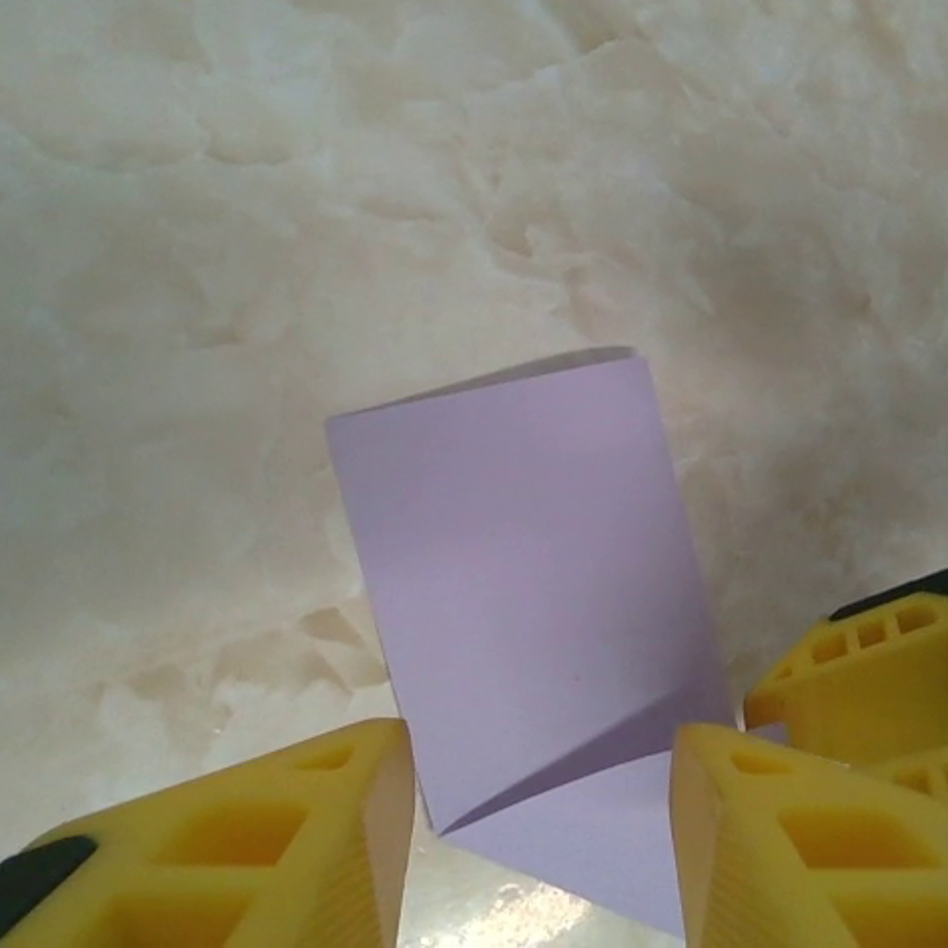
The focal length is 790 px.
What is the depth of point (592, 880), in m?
0.207
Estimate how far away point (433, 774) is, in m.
0.189
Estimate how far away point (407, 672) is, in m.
0.190
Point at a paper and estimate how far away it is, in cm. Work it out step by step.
Location: (516, 508)
Endpoints: (482, 382), (616, 908)
Span in pixels = √((616 − 482)² + (908 − 382)²) = 543 px
Real span ≈ 14.5 cm
Depth = focal length × real span ÷ span in pixels = 790 × 14.5 ÷ 543 = 21.1 cm
